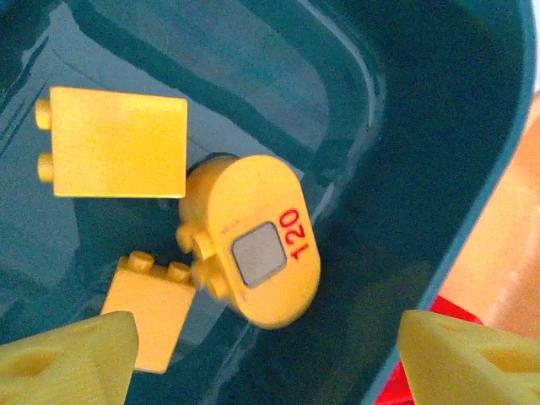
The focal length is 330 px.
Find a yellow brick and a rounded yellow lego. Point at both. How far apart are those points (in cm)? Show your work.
Yellow brick: at (119, 143), depth ≈ 9.7 cm
Rounded yellow lego: at (246, 231), depth ≈ 11.4 cm
Gap across the image ≈ 4.6 cm
Depth gap = 11.4 - 9.7 = 1.7 cm
Straight-line distance = sqrt(gap across the image^2 + depth gap^2) = sqrt(4.6^2 + 1.7^2) = 4.9 cm
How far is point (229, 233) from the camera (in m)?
0.112
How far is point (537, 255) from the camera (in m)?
0.222
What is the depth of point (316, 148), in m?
0.156
